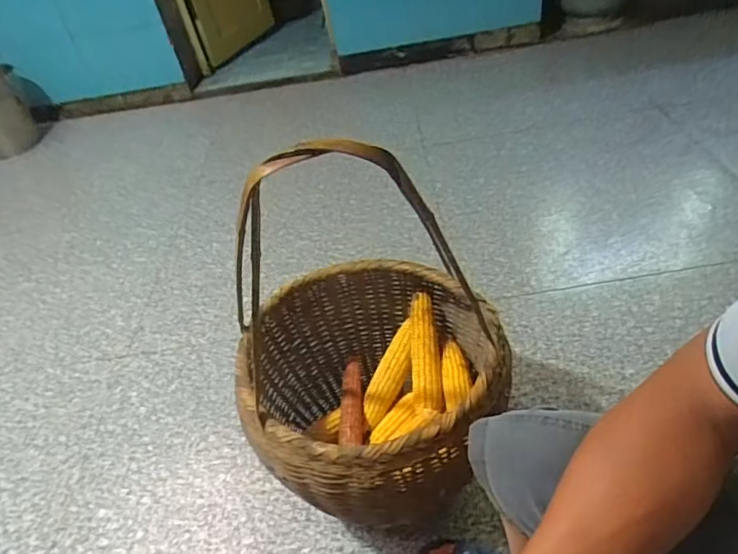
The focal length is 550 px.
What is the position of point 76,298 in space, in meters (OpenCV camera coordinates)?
(-0.745, 0.054, 1.447)

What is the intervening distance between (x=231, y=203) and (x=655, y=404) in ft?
4.742

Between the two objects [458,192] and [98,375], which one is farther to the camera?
[458,192]

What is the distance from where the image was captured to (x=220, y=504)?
0.975m

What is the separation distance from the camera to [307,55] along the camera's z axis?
2.300 m

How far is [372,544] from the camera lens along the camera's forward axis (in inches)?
34.82

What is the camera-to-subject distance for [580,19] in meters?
2.223

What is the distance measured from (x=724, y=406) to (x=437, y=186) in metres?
1.337

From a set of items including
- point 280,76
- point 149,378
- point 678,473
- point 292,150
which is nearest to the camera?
point 678,473

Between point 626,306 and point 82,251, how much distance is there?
142.5 cm

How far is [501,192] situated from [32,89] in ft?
5.913

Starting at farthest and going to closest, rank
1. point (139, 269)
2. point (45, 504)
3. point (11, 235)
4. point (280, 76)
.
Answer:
point (280, 76) → point (11, 235) → point (139, 269) → point (45, 504)

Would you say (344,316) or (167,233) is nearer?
(344,316)

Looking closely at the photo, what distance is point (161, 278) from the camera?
1.472 meters

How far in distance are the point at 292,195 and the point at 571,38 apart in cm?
142.8

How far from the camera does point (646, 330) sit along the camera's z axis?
1.113 m

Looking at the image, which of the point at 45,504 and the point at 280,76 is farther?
the point at 280,76

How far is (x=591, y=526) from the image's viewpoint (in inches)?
13.57

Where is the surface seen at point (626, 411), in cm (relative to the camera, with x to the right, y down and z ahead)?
(18.1, 9.4, 37.8)

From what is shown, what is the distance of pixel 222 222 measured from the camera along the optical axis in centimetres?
158.5

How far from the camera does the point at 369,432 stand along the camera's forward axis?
921 mm

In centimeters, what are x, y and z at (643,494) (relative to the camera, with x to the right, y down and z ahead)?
(17.7, 14.0, 34.8)

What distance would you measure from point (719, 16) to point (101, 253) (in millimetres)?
2484
